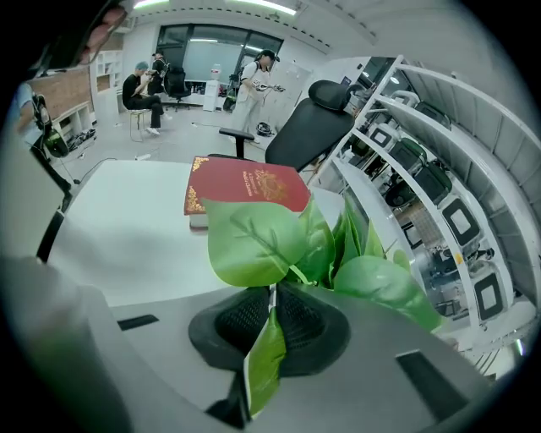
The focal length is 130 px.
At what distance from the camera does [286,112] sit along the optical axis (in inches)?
122.27

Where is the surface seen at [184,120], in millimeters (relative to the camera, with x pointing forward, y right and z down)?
(2372, -2183, -2432)

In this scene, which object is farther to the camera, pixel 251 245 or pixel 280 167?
pixel 280 167

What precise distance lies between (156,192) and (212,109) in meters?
4.98

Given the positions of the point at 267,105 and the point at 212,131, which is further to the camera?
the point at 267,105

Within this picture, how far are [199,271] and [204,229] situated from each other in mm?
77

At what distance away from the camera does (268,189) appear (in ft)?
0.91

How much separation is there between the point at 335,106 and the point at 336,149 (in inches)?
38.89

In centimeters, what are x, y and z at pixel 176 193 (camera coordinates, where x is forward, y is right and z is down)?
(24.2, -21.1, -5.4)

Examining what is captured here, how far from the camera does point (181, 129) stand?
6.840 feet

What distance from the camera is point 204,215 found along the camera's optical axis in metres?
0.19

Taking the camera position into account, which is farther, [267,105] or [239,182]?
[267,105]

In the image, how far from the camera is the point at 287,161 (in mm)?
635

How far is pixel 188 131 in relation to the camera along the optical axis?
2.12 meters

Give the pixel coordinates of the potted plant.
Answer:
(279, 241)

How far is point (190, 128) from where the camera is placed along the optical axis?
220.8 cm

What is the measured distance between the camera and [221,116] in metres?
3.13

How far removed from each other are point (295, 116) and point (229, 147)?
1.91 meters
